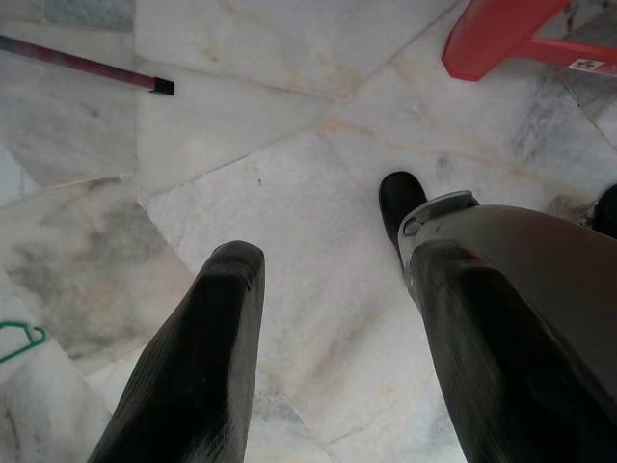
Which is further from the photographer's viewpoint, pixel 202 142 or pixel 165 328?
pixel 202 142

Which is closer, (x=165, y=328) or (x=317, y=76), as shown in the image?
(x=165, y=328)

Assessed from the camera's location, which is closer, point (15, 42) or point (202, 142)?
point (15, 42)

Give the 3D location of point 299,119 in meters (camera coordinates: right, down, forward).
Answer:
(-0.021, -0.178, 0.615)

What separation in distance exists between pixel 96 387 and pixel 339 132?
2.098ft

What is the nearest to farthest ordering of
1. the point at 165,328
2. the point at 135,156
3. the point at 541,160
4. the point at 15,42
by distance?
the point at 165,328
the point at 15,42
the point at 541,160
the point at 135,156

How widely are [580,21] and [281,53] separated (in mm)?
433

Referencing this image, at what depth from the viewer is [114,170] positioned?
2.180 ft

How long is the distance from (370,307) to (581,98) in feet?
1.44

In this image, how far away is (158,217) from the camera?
0.66 meters

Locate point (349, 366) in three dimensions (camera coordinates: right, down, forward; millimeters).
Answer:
(61, 222, 653)

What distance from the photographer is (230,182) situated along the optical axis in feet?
2.10

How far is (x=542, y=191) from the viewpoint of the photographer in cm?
59.0

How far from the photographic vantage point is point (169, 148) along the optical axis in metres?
0.65

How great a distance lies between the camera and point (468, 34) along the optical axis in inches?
19.48

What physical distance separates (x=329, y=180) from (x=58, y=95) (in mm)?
486

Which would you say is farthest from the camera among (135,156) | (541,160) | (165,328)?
(135,156)

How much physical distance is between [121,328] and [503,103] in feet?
2.41

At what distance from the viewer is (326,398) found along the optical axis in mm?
666

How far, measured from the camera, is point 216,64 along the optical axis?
61.9 cm

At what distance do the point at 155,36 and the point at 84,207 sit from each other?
315 mm

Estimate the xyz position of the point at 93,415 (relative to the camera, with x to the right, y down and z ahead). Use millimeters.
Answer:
(-414, 345, 739)

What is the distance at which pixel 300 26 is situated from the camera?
598 millimetres
